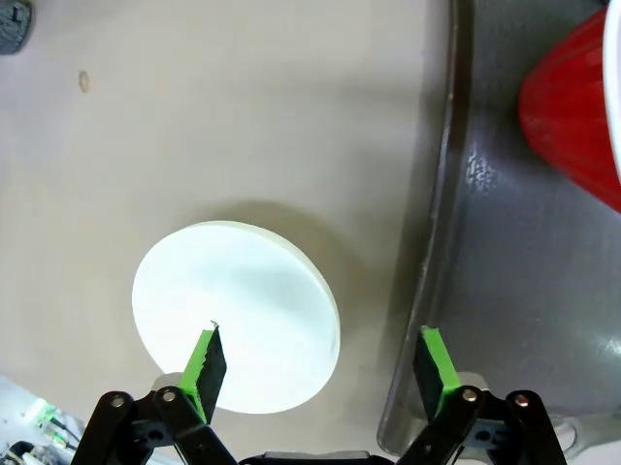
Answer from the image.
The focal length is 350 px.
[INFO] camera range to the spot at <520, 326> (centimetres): 19.1
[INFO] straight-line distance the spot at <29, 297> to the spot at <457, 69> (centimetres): 39.0
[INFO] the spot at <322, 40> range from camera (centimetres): 16.1
